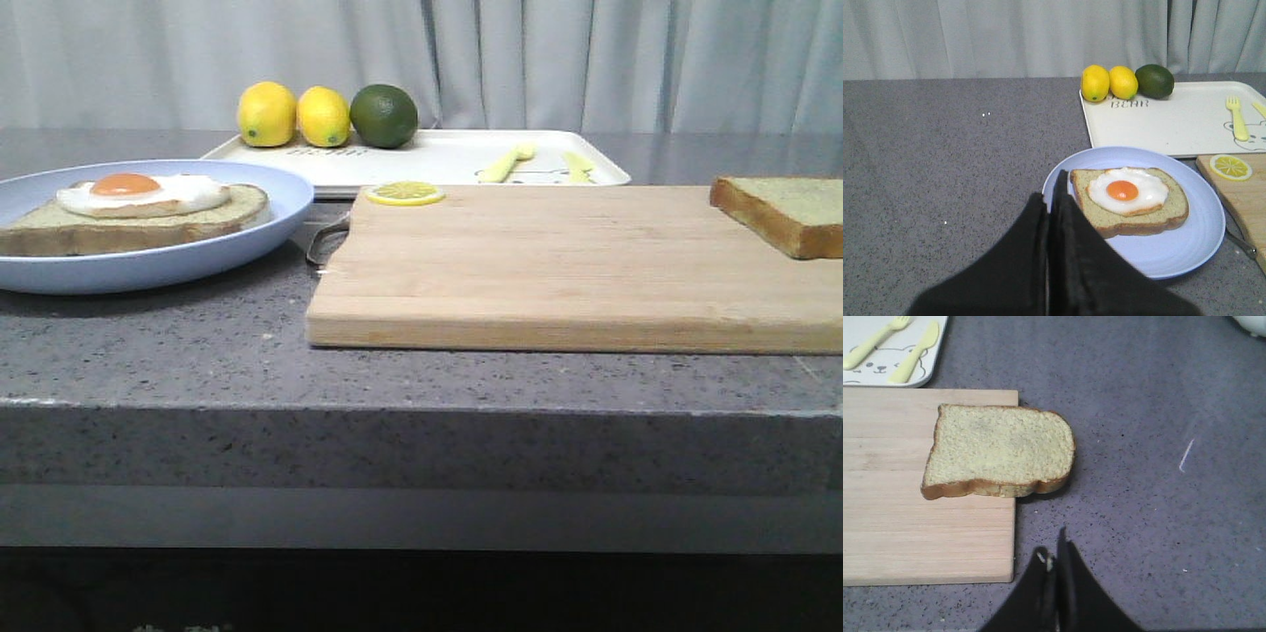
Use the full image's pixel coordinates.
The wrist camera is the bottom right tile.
In the pointing direction, the distance still to close between the jaws and the plain bread at [999, 450] is 23.0 centimeters.
To grasp the plain bread at [999, 450], the jaws have to slide left.
